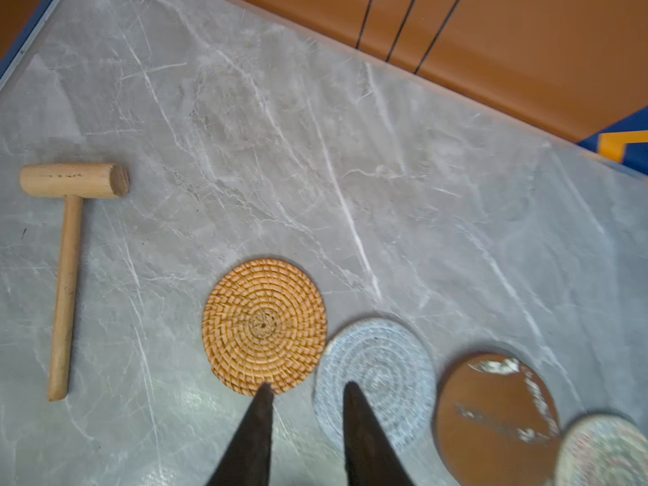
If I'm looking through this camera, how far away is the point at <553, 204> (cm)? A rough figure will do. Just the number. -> 31
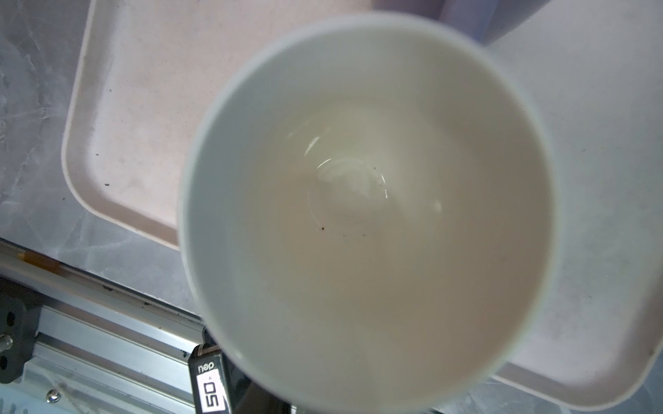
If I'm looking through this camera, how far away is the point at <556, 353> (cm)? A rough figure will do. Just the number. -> 15
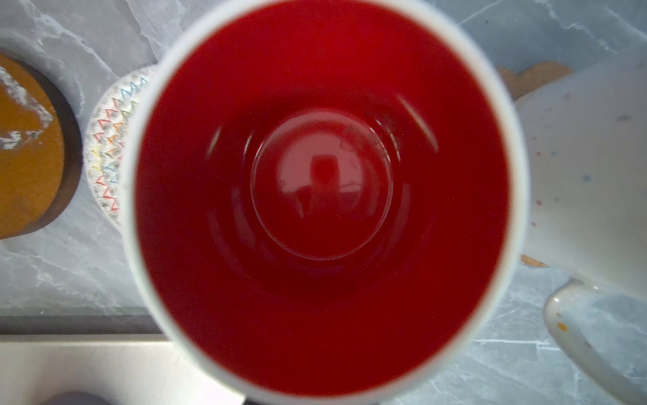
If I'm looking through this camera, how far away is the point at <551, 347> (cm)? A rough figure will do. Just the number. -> 16
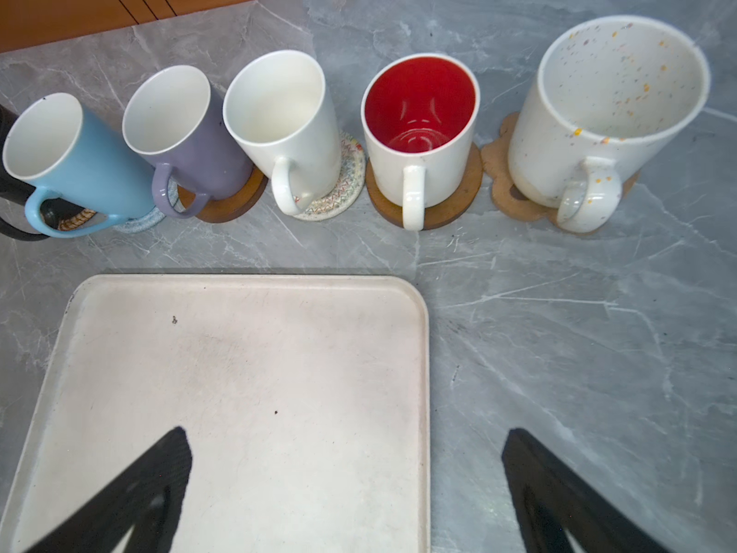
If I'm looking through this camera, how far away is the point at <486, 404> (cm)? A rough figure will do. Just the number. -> 25
